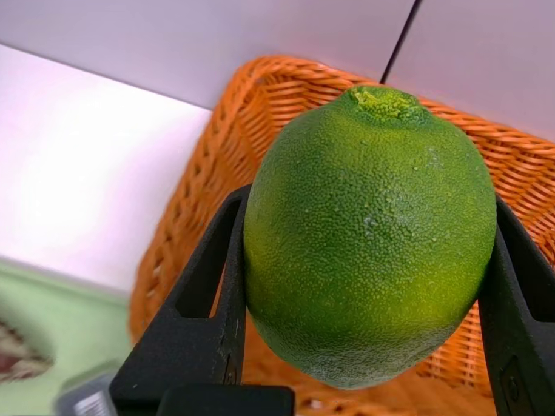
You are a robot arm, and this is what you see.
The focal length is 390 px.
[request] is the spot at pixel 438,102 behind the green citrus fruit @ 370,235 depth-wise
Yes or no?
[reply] yes
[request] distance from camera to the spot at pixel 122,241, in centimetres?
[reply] approx. 28.8cm
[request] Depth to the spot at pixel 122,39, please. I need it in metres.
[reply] approx. 0.293m
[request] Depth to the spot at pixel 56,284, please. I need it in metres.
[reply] approx. 0.270m
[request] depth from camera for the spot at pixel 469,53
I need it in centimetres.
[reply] approx. 21.3cm
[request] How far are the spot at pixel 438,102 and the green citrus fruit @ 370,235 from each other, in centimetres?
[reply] approx. 20.5cm
